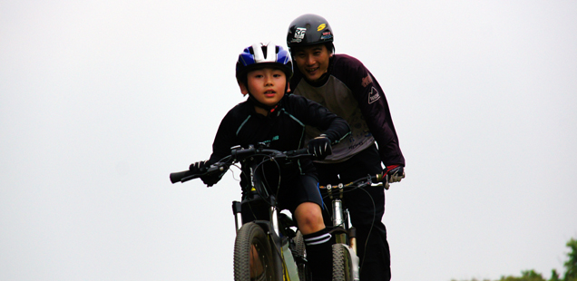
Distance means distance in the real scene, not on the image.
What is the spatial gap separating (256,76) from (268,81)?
16cm

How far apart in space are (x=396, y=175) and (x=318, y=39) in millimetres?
1621

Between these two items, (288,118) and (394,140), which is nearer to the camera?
(288,118)

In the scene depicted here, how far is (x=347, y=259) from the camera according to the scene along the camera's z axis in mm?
10891

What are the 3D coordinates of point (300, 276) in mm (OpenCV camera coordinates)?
(102, 1129, 11000)

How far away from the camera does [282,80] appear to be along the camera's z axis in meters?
10.6

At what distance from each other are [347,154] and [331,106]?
0.51 metres

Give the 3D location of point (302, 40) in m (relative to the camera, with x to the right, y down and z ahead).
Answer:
(0.13, -0.96, 12.62)

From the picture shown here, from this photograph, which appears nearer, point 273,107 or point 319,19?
point 273,107

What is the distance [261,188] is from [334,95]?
3.41 metres

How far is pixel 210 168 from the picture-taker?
30.4ft

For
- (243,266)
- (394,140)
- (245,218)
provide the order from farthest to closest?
(394,140), (245,218), (243,266)

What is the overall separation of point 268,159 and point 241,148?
381 millimetres

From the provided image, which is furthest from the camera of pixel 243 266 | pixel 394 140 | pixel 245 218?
pixel 394 140

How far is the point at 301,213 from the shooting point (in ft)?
34.0

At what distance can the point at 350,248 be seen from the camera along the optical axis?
11187 millimetres

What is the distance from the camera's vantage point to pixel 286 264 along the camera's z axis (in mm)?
9687

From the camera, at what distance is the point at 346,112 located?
13219mm

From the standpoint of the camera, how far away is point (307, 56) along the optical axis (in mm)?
12719

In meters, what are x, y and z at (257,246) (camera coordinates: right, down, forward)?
(-0.22, 0.75, 9.32)

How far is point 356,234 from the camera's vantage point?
40.3ft

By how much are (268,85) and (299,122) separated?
0.42 m

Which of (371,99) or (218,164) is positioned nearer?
(218,164)
